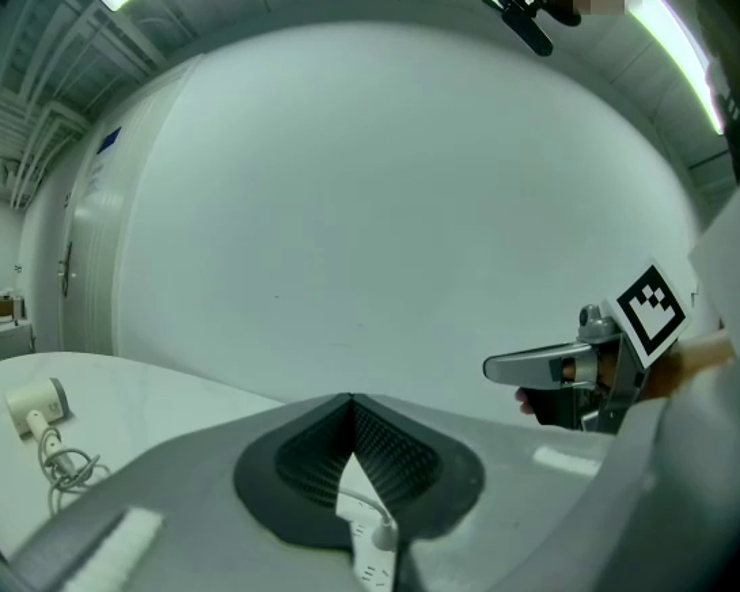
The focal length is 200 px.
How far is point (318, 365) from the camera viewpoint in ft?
1.405

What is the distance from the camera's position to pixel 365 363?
0.429 metres

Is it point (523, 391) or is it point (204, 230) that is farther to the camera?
point (204, 230)

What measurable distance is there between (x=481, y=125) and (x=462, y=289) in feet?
1.500

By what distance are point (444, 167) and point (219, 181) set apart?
22.83 inches

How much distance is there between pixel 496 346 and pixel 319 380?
0.406m

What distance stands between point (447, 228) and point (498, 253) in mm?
135

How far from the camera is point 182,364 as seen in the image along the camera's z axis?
0.422m

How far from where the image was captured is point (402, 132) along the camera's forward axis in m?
0.427

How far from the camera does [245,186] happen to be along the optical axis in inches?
16.66

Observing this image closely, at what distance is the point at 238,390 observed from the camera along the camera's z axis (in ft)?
1.361

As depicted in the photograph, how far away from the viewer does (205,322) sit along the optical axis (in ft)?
1.390

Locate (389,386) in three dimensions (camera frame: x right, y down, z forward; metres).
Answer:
(0.044, 0.197, 0.430)

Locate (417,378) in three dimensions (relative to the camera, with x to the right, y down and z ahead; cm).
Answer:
(10.5, 17.9, 43.0)

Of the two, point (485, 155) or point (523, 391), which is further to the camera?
point (485, 155)

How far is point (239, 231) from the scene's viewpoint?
424 mm

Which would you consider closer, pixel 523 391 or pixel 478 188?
pixel 523 391

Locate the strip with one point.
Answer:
(356,497)
